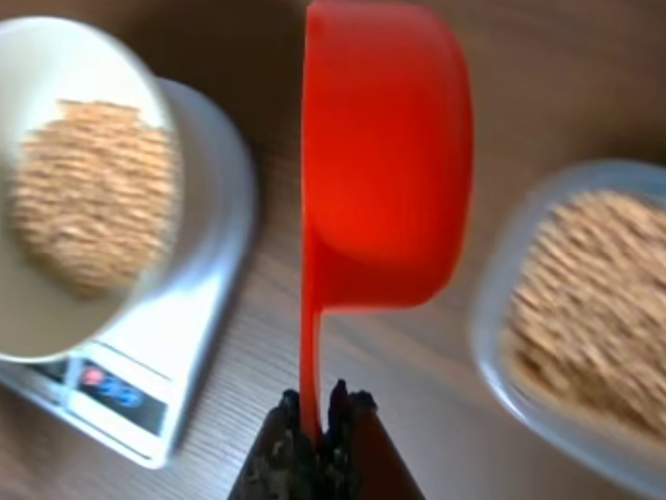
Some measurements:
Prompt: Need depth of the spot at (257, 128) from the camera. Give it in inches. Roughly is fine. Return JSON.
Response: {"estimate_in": 15}

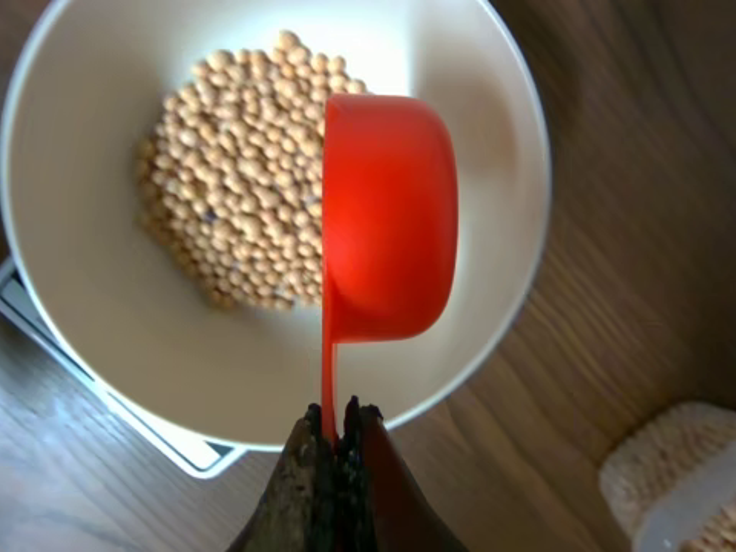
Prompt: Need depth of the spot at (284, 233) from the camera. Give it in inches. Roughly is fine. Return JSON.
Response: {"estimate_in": 8}

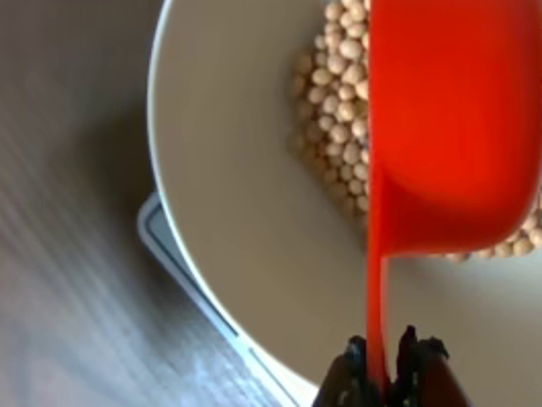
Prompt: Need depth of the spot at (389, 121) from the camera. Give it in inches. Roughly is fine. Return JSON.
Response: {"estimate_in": 4}

